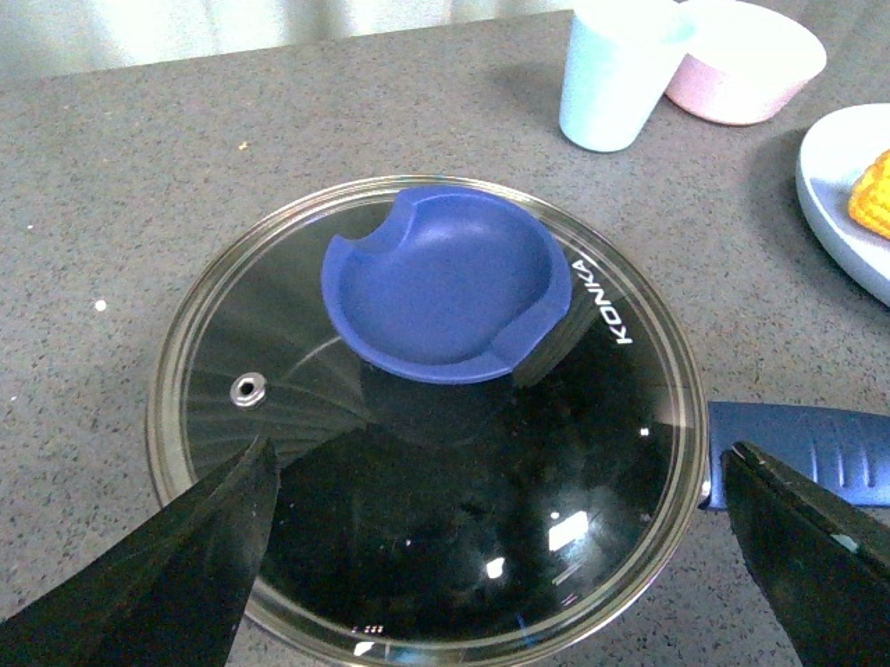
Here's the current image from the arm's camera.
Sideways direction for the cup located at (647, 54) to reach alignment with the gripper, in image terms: left.
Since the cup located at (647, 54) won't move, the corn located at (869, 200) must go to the left in the image to meet it.
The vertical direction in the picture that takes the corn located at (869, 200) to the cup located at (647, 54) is up.
